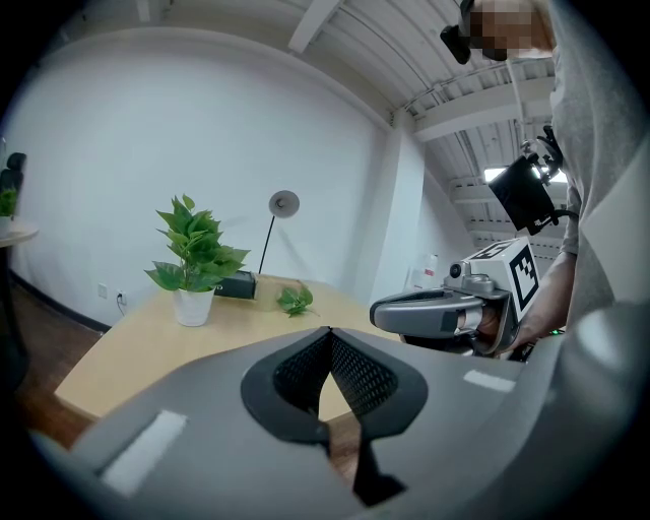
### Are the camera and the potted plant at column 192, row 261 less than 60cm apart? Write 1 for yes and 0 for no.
1

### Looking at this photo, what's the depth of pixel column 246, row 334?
~34.1cm.

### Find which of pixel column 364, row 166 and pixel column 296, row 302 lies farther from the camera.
Pixel column 364, row 166.

